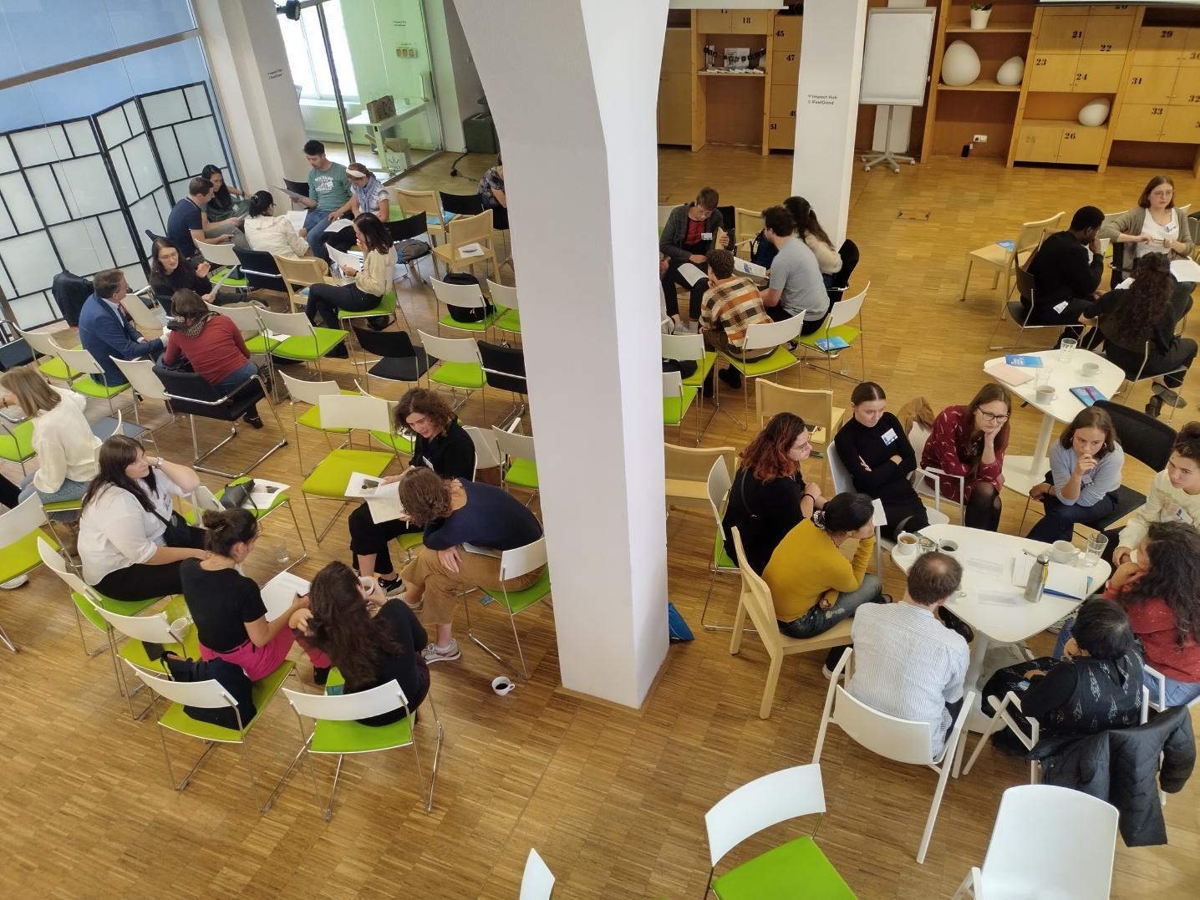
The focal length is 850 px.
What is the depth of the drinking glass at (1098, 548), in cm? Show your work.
Endpoints: (1099, 532), (1088, 564)
True size ~ 15.8 cm
Size in pixels = sqrt((1099 - 1088)**2 + (564 - 532)**2) = 34 px
Distance from the camera = focal length * true size / size in pixels = 850 * 15.8 / 34 = 395.0 cm
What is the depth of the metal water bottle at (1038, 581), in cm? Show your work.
Endpoints: (1042, 554), (1031, 602)
True size ~ 22.3 cm
Size in pixels = sqrt((1042 - 1031)**2 + (602 - 554)**2) = 49 px
Distance from the camera = focal length * true size / size in pixels = 850 * 22.3 / 49 = 386.8 cm
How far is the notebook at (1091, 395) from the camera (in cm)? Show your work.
Endpoints: (1069, 388), (1107, 399)
True size ~ 23.9 cm
Size in pixels = sqrt((1107 - 1069)**2 + (399 - 388)**2) = 40 px
Distance from the camera = focal length * true size / size in pixels = 850 * 23.9 / 40 = 507.9 cm
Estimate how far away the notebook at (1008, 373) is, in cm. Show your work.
Endpoints: (986, 363), (1027, 382)
True size ~ 29.2 cm
Size in pixels = sqrt((1027 - 986)**2 + (382 - 363)**2) = 45 px
Distance from the camera = focal length * true size / size in pixels = 850 * 29.2 / 45 = 551.6 cm
